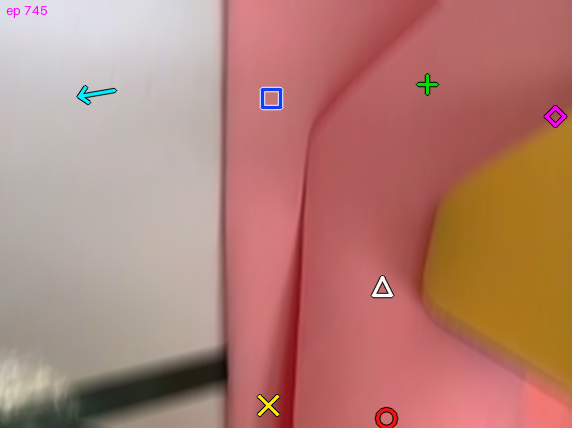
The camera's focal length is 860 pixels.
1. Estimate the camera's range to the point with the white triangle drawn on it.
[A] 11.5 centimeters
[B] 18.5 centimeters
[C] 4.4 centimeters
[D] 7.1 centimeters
[A]
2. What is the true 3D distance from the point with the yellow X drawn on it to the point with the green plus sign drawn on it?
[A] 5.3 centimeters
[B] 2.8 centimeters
[A]
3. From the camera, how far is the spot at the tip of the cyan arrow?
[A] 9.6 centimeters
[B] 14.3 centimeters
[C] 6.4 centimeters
[A]
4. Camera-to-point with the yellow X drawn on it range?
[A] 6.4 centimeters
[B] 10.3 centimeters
[B]
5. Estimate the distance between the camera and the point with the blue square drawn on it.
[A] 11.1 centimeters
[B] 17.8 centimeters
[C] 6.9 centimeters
[A]
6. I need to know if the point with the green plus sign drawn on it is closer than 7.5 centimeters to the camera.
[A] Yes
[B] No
[B]
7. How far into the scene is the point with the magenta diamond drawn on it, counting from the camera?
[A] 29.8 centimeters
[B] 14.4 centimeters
[B]
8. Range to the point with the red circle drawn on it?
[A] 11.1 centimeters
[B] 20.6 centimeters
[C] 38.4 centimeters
[A]
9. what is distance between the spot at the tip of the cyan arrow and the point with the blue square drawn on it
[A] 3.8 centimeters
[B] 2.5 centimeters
[B]
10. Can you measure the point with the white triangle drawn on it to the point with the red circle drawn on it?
1.8 centimeters
